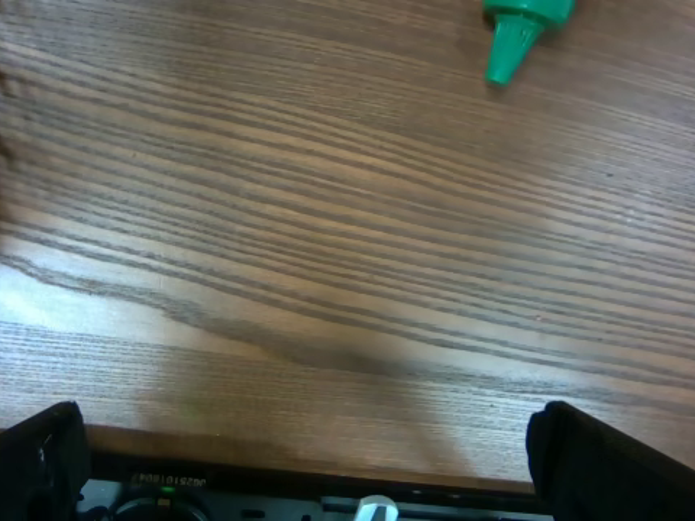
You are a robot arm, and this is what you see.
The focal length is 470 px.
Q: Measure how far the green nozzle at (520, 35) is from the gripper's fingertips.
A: 218 mm
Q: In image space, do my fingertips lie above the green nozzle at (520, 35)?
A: no
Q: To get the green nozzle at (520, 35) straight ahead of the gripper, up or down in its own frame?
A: up
